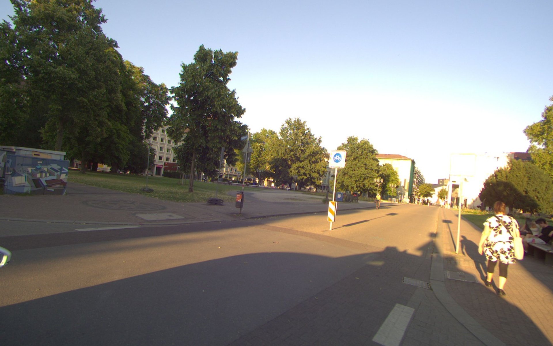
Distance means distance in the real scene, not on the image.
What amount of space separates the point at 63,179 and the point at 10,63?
43.1ft

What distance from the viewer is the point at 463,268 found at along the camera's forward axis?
737 centimetres

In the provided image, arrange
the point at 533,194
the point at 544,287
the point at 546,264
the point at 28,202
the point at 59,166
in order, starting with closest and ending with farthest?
1. the point at 544,287
2. the point at 546,264
3. the point at 28,202
4. the point at 59,166
5. the point at 533,194

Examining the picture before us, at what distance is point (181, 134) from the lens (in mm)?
16761

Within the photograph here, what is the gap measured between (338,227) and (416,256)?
3.67 metres

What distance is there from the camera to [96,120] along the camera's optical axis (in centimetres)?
2259

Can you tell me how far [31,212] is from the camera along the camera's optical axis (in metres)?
8.03

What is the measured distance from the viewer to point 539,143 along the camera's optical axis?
77.9 metres

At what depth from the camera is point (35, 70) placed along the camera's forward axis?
61.5ft

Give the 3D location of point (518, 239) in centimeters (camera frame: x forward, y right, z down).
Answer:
(522, 441, 104)

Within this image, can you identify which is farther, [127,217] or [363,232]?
[363,232]

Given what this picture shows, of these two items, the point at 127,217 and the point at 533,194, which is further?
the point at 533,194

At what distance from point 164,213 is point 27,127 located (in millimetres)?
45561

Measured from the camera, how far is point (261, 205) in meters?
19.2

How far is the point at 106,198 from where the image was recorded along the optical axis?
13195mm

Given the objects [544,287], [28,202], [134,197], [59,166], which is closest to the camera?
[544,287]

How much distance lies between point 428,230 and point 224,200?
12083 mm

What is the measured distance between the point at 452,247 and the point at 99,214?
39.2 ft

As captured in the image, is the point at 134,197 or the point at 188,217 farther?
the point at 134,197

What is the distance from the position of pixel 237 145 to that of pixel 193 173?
11.1ft

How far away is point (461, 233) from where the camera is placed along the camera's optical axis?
49.4 feet

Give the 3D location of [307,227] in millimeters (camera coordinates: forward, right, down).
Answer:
(11351, 1189, 1810)

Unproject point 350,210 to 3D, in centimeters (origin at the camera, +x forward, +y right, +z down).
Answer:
(2584, 656, 257)
